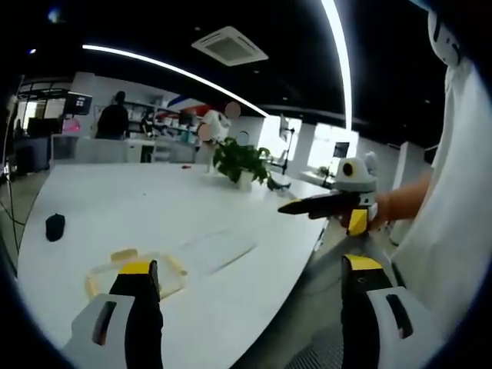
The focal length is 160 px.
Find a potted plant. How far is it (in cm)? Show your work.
Location: (238, 161)
Endpoints: (214, 156), (267, 173)
Size in pixels = √((267 - 214)² + (173 - 156)²) = 56 px
Real size ≈ 32.9 cm
Distance from the camera = focal length × real size / size in pixels = 160 × 32.9 / 56 = 94.0 cm
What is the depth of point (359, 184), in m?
0.240
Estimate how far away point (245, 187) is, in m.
0.954
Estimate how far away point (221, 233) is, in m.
0.457
